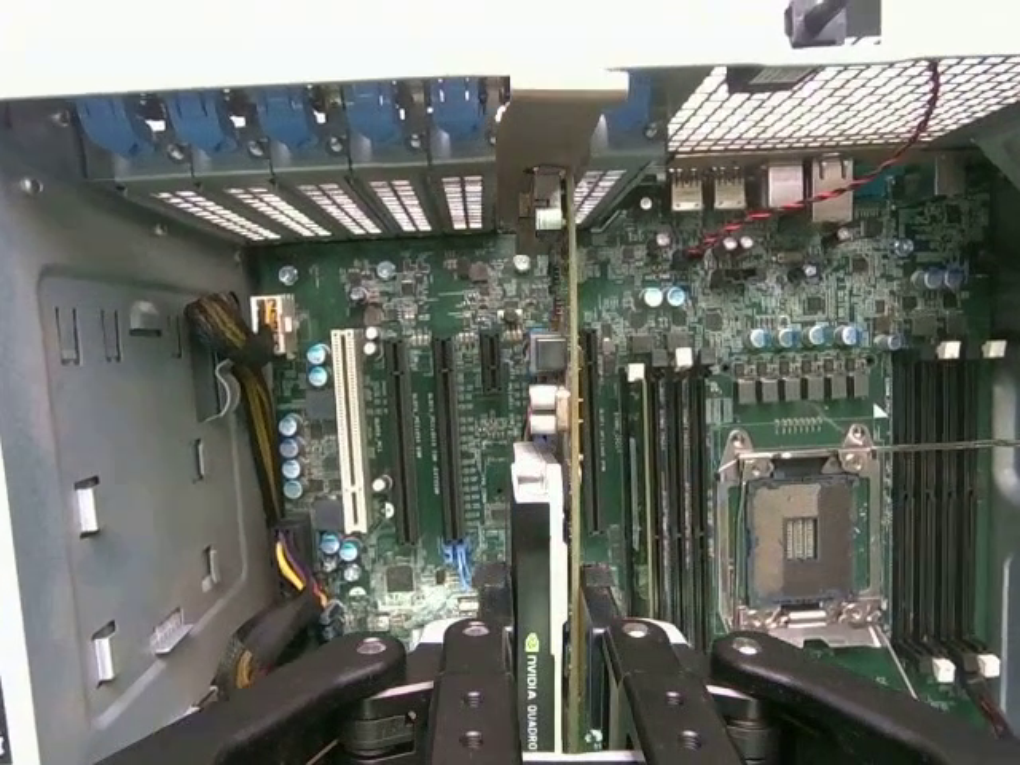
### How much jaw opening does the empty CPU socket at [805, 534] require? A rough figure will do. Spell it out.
Forty-nine millimetres.

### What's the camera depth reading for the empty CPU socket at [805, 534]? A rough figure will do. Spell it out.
Two hundred eighty-six millimetres.

